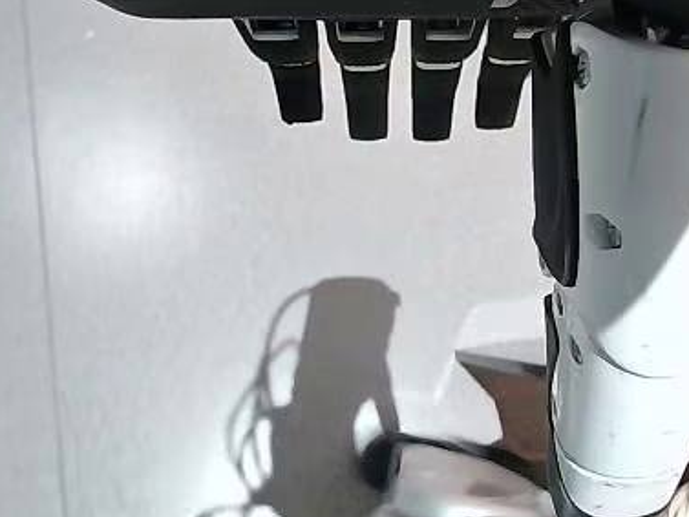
Work out how far the grey floor located at column 81, row 296 is from the camera's viewpoint. A rough figure will do. The distance between the lens and the grey floor located at column 81, row 296 is 0.62 m.
If I'm looking through this camera, how far away is pixel column 329, row 446? A rough figure will do. Along the camera's viewing axis, pixel column 329, row 446 is 0.60 m out.
Taking 1 m as the threshold, is pixel column 121, row 61 beyond it from the camera? Nope
Quick check: how far is pixel column 121, row 61 from the grey floor located at column 81, row 296? A rough figure will do. The grey floor located at column 81, row 296 lies at a distance from pixel column 121, row 61 of about 0.26 m.
Report the depth value at pixel column 163, row 68. A rough figure will do. The z-distance from the camera to pixel column 163, row 68 is 0.66 m.
